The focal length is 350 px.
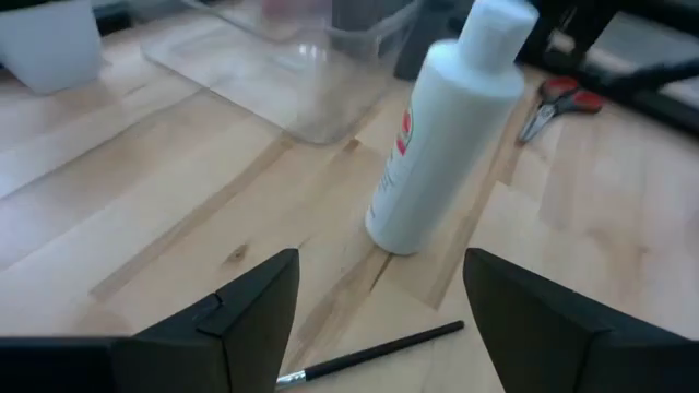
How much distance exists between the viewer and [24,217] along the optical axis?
21.1cm

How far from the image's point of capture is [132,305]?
19.1 centimetres

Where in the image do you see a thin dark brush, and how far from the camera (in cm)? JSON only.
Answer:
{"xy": [371, 355], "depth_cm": 19.5}

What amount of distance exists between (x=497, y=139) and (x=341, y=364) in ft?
0.92

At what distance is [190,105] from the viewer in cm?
30.5

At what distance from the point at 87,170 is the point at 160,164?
0.04 meters

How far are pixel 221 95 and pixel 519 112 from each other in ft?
1.06

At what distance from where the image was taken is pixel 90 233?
8.37 inches

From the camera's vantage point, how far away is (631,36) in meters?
0.74

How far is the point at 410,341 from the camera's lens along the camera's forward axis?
20.5cm

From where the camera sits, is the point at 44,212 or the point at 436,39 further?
the point at 436,39

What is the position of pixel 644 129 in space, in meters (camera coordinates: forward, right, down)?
(0.437, 0.365, -0.088)

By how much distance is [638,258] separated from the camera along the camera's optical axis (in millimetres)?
291

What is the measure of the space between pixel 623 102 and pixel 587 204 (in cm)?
23.5

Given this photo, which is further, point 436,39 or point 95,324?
point 436,39

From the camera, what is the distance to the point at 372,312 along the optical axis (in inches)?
8.47

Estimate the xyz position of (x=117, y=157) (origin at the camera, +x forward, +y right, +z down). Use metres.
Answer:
(0.253, -0.170, -0.031)

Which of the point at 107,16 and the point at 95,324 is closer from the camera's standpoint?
the point at 95,324
